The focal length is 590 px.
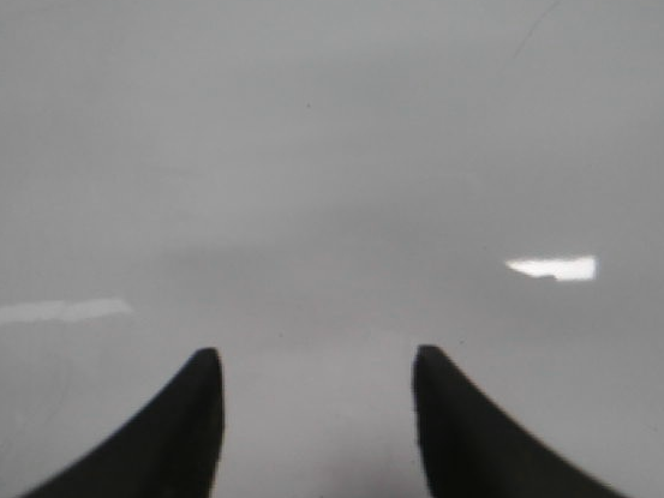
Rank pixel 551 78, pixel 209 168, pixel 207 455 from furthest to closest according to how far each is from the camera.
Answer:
pixel 209 168 → pixel 551 78 → pixel 207 455

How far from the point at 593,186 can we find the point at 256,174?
0.426ft

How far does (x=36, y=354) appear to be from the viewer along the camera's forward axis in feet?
0.85

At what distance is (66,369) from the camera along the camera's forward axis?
25.9 centimetres

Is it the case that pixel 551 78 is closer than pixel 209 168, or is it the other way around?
pixel 551 78

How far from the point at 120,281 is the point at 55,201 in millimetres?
45

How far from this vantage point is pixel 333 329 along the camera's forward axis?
9.50 inches

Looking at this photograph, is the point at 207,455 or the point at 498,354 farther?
the point at 498,354

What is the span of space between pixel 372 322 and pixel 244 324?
0.176 feet

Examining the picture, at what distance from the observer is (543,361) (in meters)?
0.23

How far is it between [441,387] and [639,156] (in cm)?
16.4

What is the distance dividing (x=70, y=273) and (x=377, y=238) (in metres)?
0.13

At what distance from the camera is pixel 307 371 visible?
0.803ft

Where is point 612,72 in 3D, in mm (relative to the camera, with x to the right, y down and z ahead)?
(103, -65, 218)

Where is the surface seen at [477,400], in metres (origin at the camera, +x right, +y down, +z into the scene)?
(0.021, 0.022, 0.089)

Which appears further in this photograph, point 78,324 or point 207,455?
point 78,324

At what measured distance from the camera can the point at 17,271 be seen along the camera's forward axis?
25.8cm

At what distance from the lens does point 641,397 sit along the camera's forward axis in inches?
8.99

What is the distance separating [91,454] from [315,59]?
186mm

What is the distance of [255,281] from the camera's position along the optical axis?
24.3 centimetres

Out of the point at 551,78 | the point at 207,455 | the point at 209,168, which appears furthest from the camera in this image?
the point at 209,168

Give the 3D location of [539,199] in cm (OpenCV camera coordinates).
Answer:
(7.9, -1.9, 22.5)

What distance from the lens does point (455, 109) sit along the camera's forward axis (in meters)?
0.23
